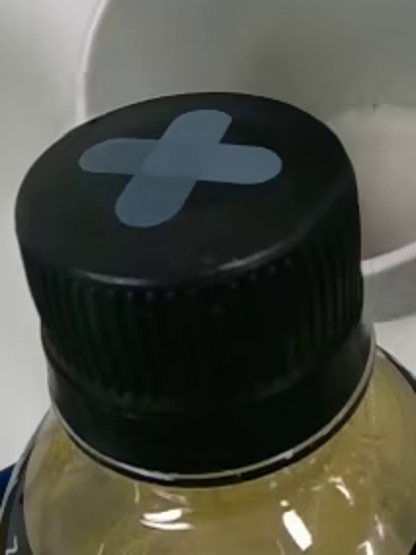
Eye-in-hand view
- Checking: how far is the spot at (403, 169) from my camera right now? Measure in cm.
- 53.1 centimetres.
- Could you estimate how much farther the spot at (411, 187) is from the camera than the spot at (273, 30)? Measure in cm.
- 7.6 centimetres.
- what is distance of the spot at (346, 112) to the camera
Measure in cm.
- 55.0 centimetres.
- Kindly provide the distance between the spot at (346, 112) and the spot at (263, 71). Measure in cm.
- 9.8 centimetres.
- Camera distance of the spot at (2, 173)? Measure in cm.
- 64.2 centimetres.
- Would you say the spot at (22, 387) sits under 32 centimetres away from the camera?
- No.
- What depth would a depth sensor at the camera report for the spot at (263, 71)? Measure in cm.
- 47.8 centimetres.
